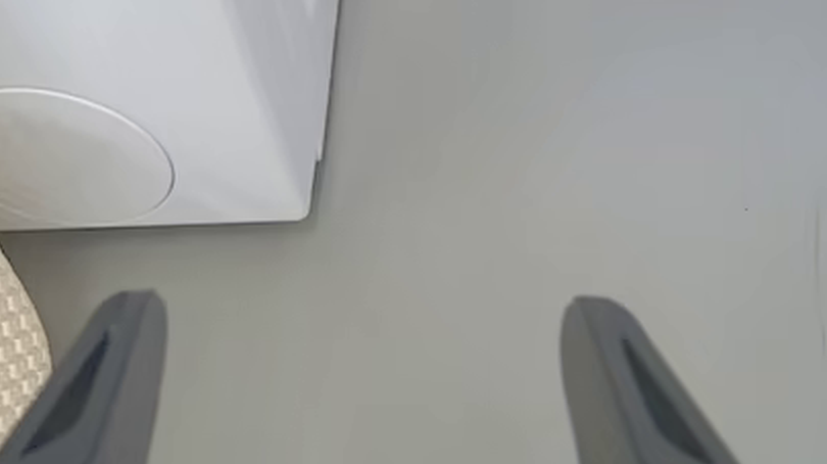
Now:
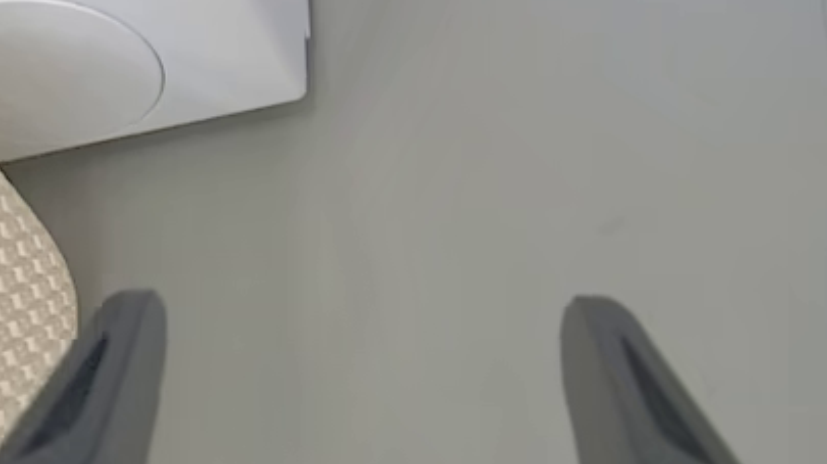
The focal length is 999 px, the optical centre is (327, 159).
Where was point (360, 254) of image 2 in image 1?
[334, 382]
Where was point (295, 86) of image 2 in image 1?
[297, 207]
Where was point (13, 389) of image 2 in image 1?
out of view
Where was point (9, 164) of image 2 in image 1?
[10, 236]
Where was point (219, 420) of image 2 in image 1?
out of view
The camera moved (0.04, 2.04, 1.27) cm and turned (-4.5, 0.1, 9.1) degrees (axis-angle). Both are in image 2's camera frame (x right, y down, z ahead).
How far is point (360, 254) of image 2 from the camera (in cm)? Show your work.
Match in image 1: (334, 382)
Lens distortion: small
Corrected for the turn = (334, 382) rotated by (4.5, -0.1, -9.1) degrees = (361, 297)
Disparity in y = 297 - 254 = 43 px
Pixels from centre = 297 - 159 = 138 px
Depth = (focal length · move down - pixels from centre · move ahead) / disparity = (999 · 2.04 - 138 · 1.27) / 43 = (2037.96 - 175.26) / 43 = 1862.7 / 43 = 43.3 cm
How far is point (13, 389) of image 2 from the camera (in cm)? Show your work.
Match in image 1: out of view, so can't triangulate
Estimated depth ≈ 36.5 cm
